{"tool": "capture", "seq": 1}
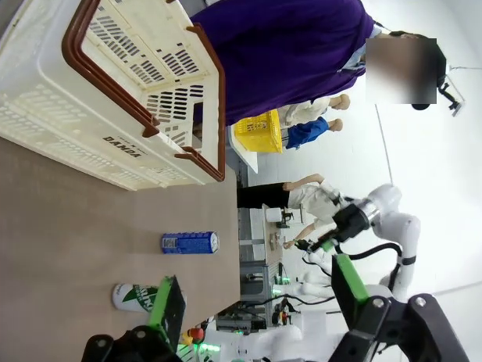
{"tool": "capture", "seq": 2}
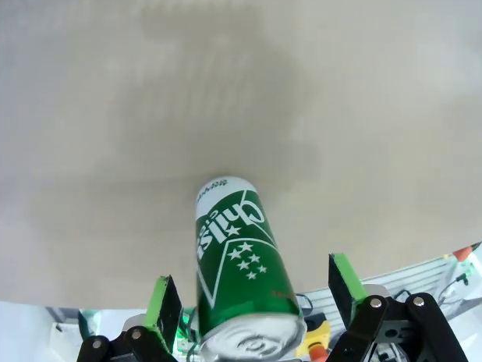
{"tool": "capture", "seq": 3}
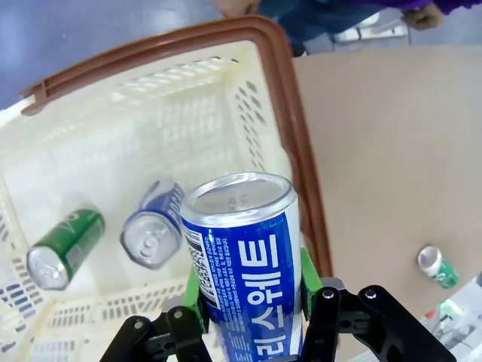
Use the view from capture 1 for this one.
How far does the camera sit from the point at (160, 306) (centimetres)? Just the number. 11.3
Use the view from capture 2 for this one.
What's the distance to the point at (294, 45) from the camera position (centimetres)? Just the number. 17.6
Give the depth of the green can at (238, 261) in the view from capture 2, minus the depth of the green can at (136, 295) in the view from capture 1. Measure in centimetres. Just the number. -25.7
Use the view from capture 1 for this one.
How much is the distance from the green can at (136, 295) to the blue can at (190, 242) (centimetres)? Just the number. 18.4
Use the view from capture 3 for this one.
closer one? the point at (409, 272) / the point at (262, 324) point at (262, 324)
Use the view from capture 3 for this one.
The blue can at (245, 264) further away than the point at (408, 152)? No
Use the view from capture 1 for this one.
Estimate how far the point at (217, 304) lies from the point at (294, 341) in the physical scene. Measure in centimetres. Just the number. 33.3
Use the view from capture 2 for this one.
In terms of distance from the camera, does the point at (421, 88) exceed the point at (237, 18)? Yes
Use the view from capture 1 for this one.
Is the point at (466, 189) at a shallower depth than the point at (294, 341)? No
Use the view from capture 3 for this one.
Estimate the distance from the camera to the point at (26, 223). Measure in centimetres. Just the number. 29.4
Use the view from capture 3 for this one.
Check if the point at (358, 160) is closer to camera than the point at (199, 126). No
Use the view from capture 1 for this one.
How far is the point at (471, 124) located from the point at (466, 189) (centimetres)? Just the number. 85.9
